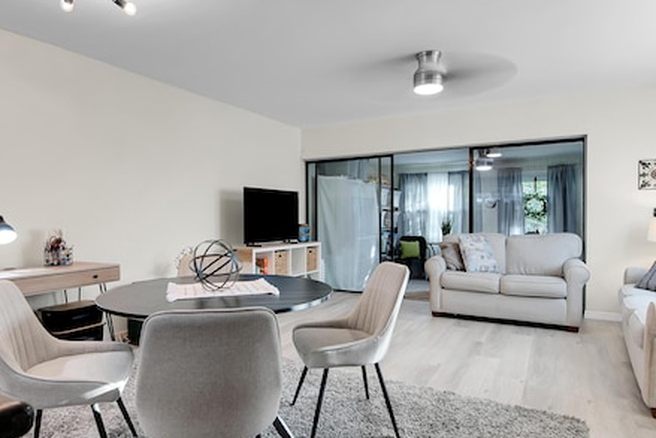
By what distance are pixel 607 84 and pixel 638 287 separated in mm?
2030

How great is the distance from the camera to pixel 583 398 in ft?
8.89

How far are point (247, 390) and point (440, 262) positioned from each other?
12.2 feet

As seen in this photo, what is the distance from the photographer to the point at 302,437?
6.98ft

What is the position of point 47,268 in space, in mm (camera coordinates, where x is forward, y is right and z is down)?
(2900, -1996, 351)

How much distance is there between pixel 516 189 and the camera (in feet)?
17.9

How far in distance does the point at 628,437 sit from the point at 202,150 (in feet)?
13.6

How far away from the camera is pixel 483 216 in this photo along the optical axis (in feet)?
18.3

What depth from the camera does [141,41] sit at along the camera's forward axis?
3144 millimetres

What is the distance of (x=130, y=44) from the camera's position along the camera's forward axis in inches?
126

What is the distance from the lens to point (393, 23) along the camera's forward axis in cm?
301

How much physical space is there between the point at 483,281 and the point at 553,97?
2.21m

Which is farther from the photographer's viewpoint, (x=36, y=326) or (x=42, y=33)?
(x=42, y=33)

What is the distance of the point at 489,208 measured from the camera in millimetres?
5550

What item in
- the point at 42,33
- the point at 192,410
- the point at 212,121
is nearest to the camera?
the point at 192,410

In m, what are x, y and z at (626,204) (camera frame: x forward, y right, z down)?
(4.65, 3.04, -0.15)

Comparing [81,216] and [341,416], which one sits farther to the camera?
[81,216]

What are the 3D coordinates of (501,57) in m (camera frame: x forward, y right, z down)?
(3.69, 1.42, -1.33)

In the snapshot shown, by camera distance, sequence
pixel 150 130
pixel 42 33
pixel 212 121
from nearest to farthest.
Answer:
pixel 42 33, pixel 150 130, pixel 212 121

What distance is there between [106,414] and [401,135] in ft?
15.2

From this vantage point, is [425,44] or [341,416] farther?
[425,44]

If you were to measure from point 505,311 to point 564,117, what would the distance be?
2235mm

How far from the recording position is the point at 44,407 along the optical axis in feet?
4.88
